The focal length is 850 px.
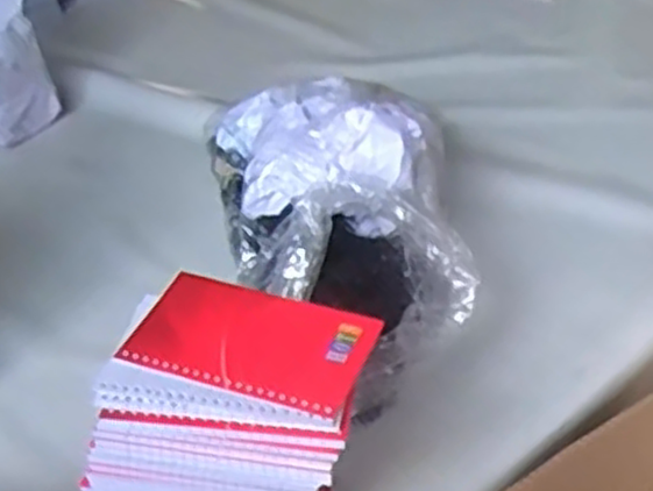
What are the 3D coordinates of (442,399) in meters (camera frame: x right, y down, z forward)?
(0.087, 0.116, 0.630)

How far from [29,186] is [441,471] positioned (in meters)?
0.518

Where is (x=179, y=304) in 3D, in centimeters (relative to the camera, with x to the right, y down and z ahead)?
(-8.5, 3.5, 49.0)

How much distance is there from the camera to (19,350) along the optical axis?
26.06 inches

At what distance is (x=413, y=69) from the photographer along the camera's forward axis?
41.95 inches

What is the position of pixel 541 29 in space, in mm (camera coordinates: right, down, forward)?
(287, -284, 1203)

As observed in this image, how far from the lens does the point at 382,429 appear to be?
0.602 metres

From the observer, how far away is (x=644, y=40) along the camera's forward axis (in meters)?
1.146

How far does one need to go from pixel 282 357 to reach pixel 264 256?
192 millimetres

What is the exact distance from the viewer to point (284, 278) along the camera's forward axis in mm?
609

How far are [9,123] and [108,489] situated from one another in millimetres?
567

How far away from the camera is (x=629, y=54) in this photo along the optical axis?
44.73 inches

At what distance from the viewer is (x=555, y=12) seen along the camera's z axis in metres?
1.224

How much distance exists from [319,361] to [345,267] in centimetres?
20.0

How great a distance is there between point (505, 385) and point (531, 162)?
1.126 ft

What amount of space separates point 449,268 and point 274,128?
0.213 metres

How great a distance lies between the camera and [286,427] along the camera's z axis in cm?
42.1

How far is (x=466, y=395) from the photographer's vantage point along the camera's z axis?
635 millimetres
